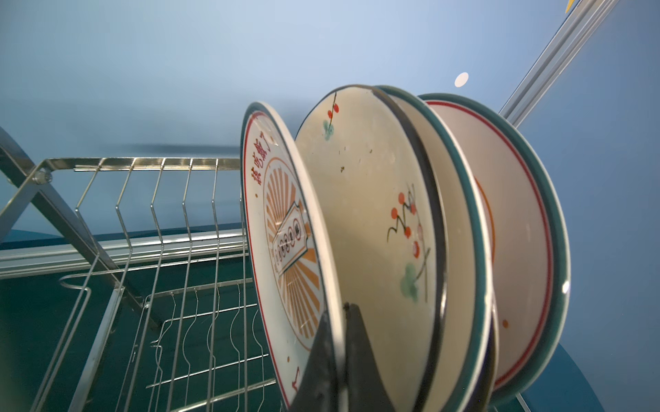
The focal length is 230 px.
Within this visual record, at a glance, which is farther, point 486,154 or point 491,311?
point 486,154

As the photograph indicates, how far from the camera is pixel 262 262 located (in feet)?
0.680

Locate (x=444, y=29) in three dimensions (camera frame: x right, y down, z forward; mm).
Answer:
(169, -228, 344)

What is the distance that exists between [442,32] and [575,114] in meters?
0.281

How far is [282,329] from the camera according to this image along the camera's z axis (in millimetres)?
180

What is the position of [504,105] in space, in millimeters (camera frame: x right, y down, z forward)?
(362, -172, 482)

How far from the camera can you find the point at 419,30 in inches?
13.17

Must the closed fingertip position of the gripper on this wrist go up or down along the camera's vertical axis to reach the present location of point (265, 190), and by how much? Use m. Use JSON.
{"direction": "up", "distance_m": 0.053}

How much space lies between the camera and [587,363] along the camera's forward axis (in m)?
0.407

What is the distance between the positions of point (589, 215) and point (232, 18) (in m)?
0.610

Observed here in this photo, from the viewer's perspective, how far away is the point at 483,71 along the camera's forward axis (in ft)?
1.354

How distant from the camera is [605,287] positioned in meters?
0.380

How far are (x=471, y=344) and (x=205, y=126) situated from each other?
0.383 m

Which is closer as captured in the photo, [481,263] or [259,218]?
[481,263]

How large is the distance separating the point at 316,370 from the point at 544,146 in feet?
1.898

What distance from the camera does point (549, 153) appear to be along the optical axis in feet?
1.443

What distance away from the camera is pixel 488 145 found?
0.419 feet

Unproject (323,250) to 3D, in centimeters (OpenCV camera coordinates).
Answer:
(-0.2, 1.8, 7.9)

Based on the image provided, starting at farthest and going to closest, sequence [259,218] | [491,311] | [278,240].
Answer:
1. [259,218]
2. [278,240]
3. [491,311]

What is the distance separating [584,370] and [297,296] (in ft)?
1.904

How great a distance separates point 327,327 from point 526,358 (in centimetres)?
10.8

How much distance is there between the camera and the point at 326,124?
16.3cm

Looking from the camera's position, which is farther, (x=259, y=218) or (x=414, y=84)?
(x=414, y=84)

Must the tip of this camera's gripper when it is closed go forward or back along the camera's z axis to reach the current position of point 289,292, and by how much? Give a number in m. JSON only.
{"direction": "forward", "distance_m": 0.075}

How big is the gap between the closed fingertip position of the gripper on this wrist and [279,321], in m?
0.107

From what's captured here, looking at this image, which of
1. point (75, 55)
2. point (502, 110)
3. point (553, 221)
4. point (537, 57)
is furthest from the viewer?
point (502, 110)

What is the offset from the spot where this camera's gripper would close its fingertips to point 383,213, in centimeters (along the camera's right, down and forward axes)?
(2.7, -4.2, 2.4)
